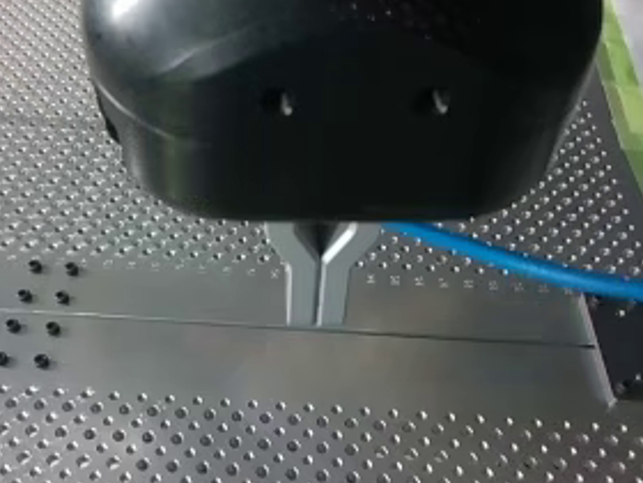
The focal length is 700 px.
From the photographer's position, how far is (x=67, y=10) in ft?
2.725

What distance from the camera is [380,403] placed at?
0.501 m

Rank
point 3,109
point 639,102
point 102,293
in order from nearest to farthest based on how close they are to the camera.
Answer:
point 102,293 → point 3,109 → point 639,102

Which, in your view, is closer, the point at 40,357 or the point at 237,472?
the point at 237,472

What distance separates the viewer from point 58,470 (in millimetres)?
445

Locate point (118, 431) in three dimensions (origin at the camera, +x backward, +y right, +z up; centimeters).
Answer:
(-46.8, -14.0, -13.1)

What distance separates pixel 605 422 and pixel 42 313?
0.423 m

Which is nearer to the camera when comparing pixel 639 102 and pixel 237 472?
pixel 237 472

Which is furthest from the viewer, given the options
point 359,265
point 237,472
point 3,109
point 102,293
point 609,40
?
point 609,40

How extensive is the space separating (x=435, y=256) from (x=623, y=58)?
1.297ft

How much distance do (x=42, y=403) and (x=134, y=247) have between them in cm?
15.7

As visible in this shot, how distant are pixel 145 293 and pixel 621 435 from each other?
0.365 metres

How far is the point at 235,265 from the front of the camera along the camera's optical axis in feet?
1.896

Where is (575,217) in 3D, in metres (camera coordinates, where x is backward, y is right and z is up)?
(-0.648, 0.226, 0.021)

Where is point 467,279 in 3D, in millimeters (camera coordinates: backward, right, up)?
(-588, 120, -32)

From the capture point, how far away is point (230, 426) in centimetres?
47.8

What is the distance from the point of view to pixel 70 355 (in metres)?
0.506

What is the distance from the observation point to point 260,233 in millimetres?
607

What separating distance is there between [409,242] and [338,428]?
192 millimetres

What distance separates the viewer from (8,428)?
464mm

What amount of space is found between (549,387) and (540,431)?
3.9cm

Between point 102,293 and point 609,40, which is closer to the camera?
point 102,293

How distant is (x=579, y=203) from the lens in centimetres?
65.9
